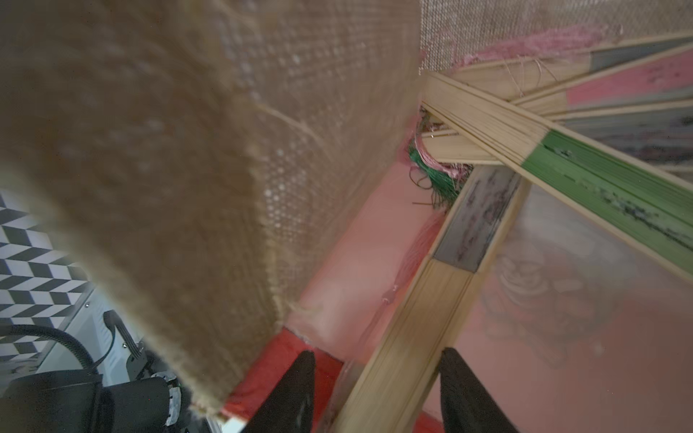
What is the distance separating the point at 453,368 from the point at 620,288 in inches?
6.85

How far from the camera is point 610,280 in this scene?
16.8cm

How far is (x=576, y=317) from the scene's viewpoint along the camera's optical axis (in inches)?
6.68

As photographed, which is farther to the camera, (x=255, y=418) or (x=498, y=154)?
(x=498, y=154)

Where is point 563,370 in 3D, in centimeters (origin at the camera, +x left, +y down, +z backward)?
(-14.3, 9.4, -16.4)

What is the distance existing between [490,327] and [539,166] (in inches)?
5.05

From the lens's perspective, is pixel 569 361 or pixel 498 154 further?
pixel 569 361

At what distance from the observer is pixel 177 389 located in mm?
266

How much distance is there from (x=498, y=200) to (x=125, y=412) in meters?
0.351

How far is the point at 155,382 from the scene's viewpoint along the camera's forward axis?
0.854 feet

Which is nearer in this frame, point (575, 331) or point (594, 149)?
point (594, 149)

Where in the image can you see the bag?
(187, 150)

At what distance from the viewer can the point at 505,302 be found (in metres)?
0.187

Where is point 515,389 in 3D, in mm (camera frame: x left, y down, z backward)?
(-115, 110, -171)

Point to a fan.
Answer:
(423, 311)

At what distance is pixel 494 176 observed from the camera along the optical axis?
0.431ft

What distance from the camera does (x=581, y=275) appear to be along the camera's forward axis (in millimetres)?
175

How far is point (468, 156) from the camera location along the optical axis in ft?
0.468

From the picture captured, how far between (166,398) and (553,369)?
0.355m
